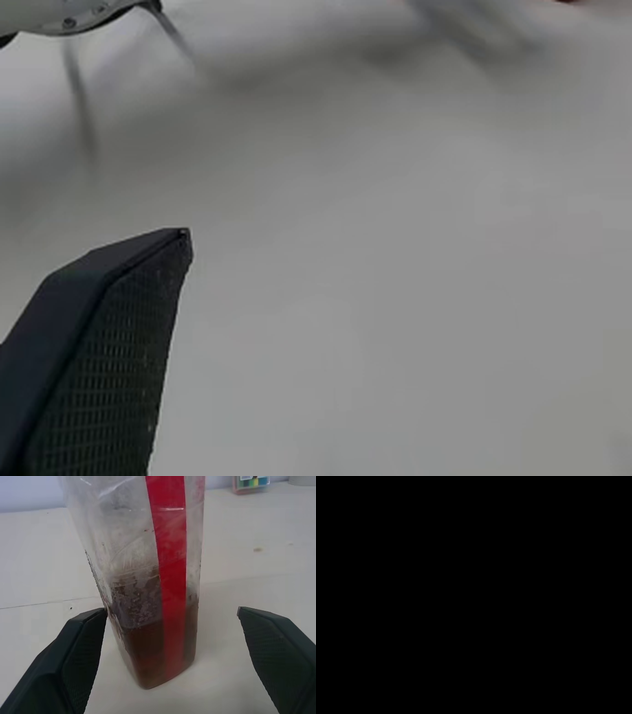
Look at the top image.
* **pixel <622, 9> distance from viewpoint:** 0.324 m.
* **distance from camera to pixel <5, 146>:** 0.315 m.
* **pixel <211, 76> camera range:** 0.330 m.
* **pixel <5, 146> to pixel <115, 341> straight line:** 0.268 m.
* **larger camera distance pixel <591, 460> or pixel <66, 72>:** Pixel <66, 72>.
* **depth to pixel <115, 341>:** 0.077 m.
* **range to pixel <210, 64>:** 0.336 m.
* **pixel <591, 460> / pixel <622, 9> distance:** 0.227 m.
